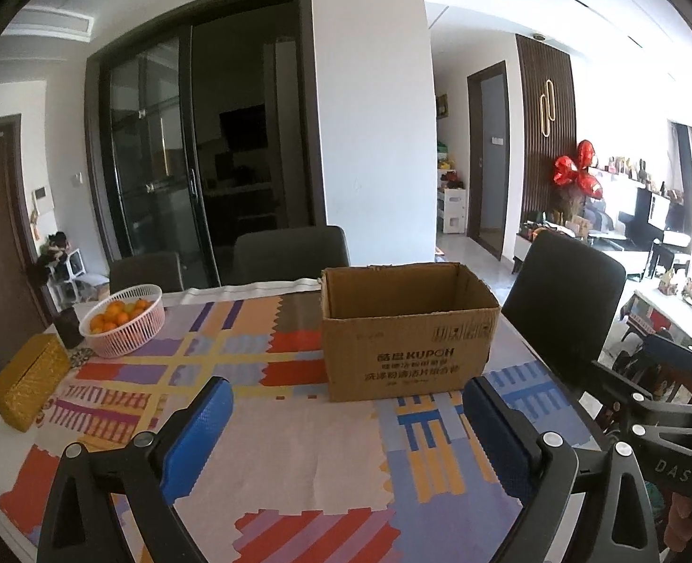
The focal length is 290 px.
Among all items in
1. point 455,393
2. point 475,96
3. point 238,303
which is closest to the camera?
point 455,393

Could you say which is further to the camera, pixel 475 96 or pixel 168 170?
pixel 475 96

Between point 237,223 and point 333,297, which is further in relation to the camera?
point 237,223

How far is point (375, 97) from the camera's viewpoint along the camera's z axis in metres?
1.237

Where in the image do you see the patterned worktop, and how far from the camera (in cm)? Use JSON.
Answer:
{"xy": [304, 473], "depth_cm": 29.4}

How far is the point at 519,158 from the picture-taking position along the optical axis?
211.9 centimetres

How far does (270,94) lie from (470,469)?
1.840 m

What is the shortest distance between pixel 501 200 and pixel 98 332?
3.713 m

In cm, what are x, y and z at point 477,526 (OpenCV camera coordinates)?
(14.3, 26.1, 20.4)

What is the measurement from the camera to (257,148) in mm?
2440

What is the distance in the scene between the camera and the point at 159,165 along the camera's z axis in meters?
1.415

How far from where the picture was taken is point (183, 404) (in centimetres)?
39.4

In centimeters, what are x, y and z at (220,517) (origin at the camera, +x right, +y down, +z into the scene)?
(-14.7, 26.9, 22.8)

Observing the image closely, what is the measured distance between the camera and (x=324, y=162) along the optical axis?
1371 millimetres

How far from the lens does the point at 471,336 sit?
0.347 m

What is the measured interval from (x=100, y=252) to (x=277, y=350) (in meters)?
1.880

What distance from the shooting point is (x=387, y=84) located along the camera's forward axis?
1.207 m

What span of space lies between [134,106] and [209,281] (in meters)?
1.315
